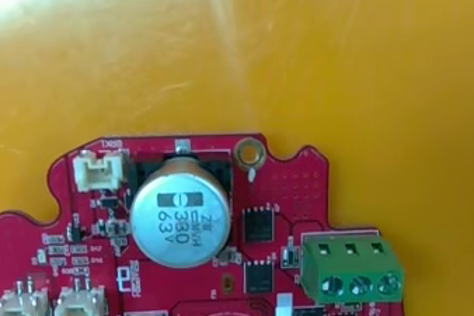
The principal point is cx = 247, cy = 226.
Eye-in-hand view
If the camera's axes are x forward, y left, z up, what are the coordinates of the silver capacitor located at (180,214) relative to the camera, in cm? (8.7, 1.1, 0.2)
